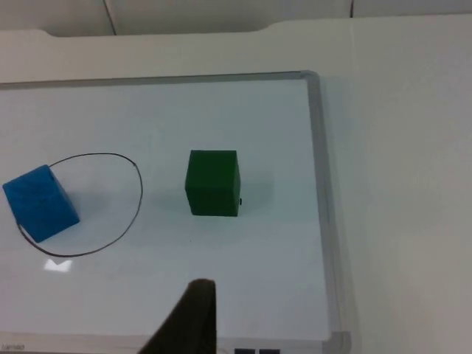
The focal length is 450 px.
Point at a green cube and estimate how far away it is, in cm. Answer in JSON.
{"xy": [212, 181], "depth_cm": 43.6}
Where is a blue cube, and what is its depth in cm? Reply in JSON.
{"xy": [41, 206], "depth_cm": 44.1}
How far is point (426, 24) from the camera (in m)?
0.659
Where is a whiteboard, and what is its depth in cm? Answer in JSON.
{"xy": [261, 254], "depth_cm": 43.6}
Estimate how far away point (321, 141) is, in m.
0.525
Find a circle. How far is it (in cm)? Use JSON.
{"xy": [104, 193], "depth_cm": 50.6}
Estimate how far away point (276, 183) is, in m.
0.491
